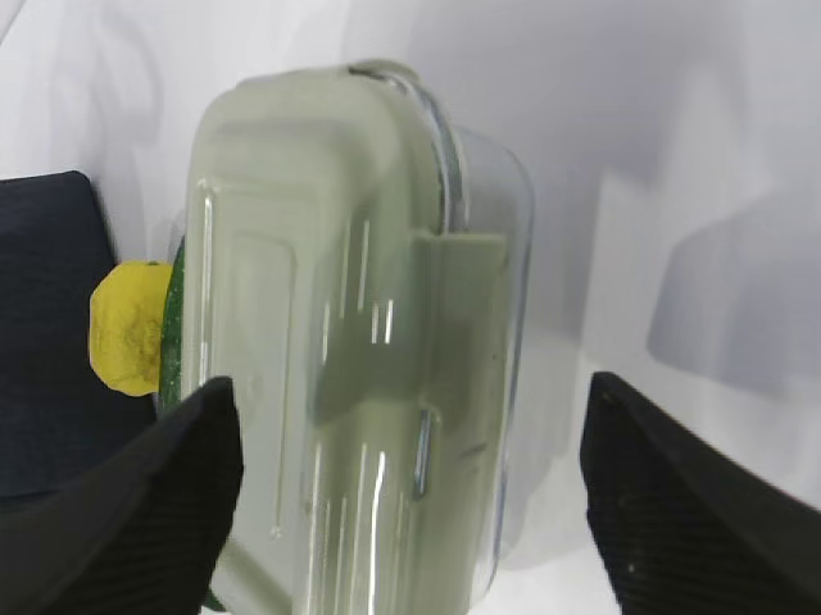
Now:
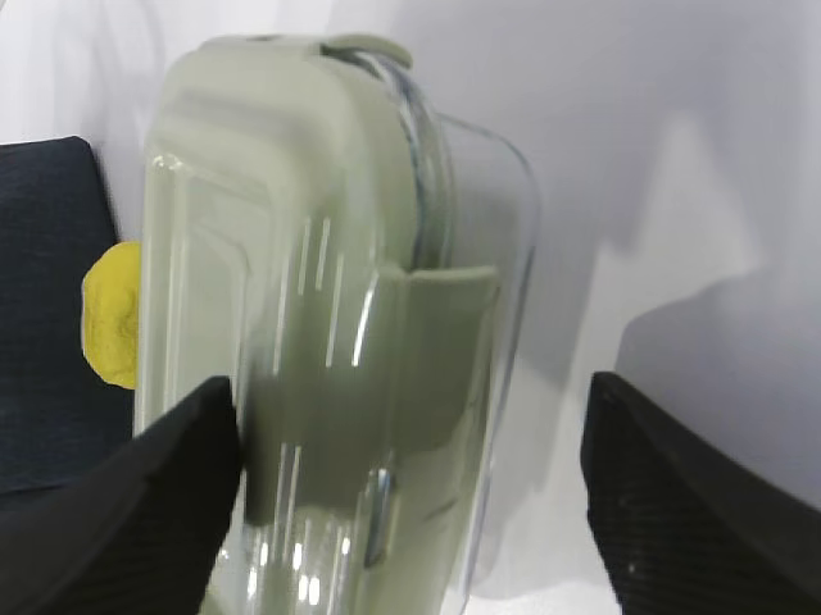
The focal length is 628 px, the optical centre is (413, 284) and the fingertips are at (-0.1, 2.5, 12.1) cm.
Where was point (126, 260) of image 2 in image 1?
[133, 277]
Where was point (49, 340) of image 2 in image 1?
[56, 353]
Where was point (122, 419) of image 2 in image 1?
[135, 421]
